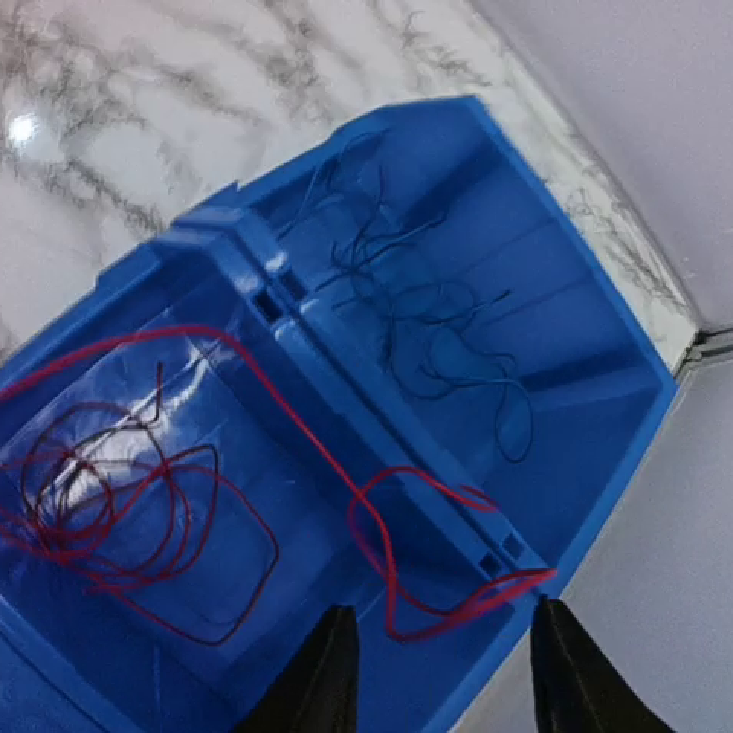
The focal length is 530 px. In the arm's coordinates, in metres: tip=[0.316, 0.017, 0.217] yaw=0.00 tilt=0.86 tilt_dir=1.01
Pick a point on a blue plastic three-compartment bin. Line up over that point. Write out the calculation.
Blue plastic three-compartment bin: at (414, 290)
Going straight down, the gripper lands at: (248, 538)
Offset right in the picture ≈ 0.095 m
Offset up in the picture ≈ 0.152 m
Picture right, in the arm's axes = (cos(yaw), sin(yaw)) = (cos(0.00), sin(0.00)) = (1.000, 0.000)
Picture up, in the arm's axes = (-sin(yaw), cos(yaw)) = (0.000, 1.000)
Move = offset right × picture right + offset up × picture up = 0.095 × (1.000, 0.000) + 0.152 × (0.000, 1.000) = (0.095, 0.152) m
Goal = tip + move = (0.316, 0.017) + (0.095, 0.152) = (0.411, 0.169) m
Distance to move = √(0.095² + 0.152²) = 0.179 m
Lined up already (within 0.02 m)? 0.179 ≥ 0.02, so no
